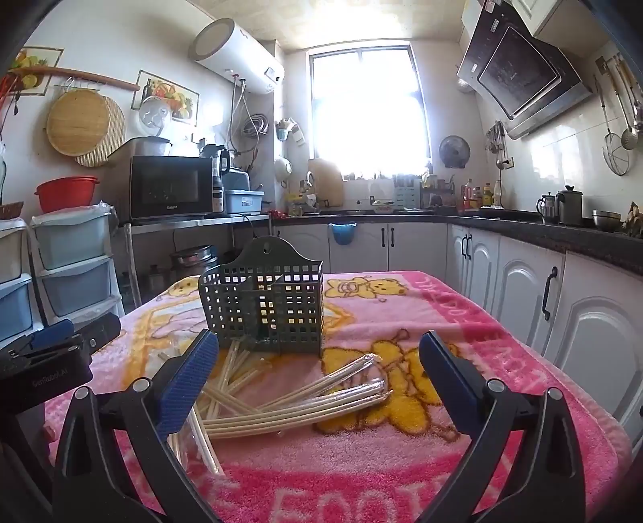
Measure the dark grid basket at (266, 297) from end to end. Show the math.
Physical size ≈ 17.3 cm
Endpoints: (260, 237), (260, 351)
Size in the image = 351 - 237 = 114 px
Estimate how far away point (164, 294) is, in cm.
62.9
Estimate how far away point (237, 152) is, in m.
1.89
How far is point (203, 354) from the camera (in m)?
0.09
